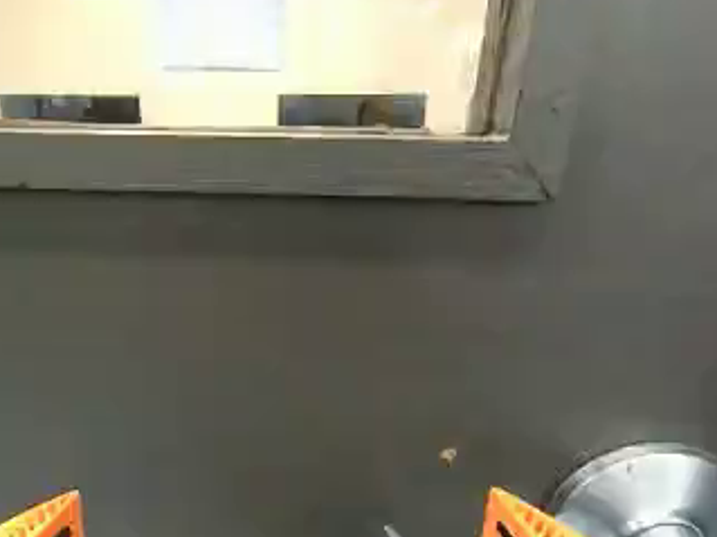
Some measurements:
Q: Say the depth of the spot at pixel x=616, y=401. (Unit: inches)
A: It's about 9.5 inches away.
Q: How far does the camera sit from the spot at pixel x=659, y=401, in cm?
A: Looks like 24.3 centimetres.
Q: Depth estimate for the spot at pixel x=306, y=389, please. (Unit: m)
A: It's about 0.233 metres away.
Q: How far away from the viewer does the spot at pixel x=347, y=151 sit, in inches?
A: About 8.1 inches.
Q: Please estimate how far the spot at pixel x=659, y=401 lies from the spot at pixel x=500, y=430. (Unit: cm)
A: Looks like 6.5 centimetres.
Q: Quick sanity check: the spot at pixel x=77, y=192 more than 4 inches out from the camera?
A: yes
